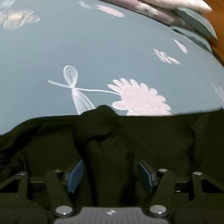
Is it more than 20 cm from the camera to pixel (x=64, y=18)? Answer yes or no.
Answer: Yes.
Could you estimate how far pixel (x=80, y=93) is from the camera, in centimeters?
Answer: That's 26.8 cm.
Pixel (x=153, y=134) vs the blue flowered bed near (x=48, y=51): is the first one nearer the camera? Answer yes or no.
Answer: Yes.
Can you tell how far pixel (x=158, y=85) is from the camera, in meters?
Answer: The depth is 0.384 m.
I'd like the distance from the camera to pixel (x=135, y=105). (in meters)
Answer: The camera is 0.306 m from pixel (x=135, y=105).
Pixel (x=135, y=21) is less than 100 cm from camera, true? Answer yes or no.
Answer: Yes.
